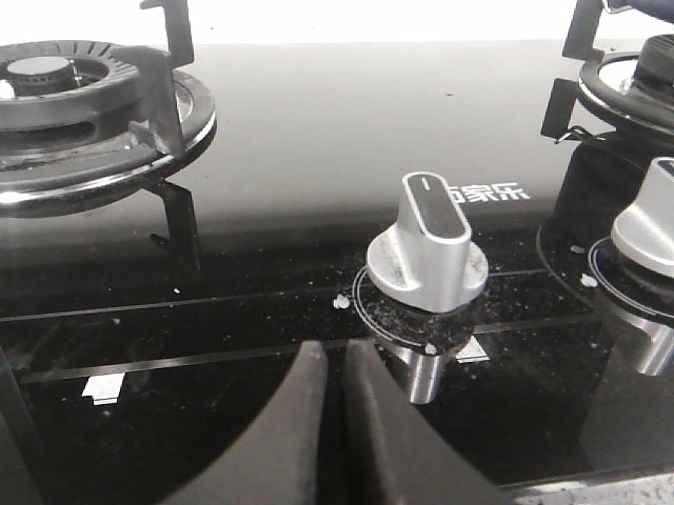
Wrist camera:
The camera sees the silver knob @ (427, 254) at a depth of 16 cm.
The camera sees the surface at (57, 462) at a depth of 14 cm.
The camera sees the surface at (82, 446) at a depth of 14 cm.
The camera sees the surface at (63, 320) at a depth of 19 cm.
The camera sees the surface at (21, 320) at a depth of 19 cm.
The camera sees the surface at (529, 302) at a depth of 19 cm.
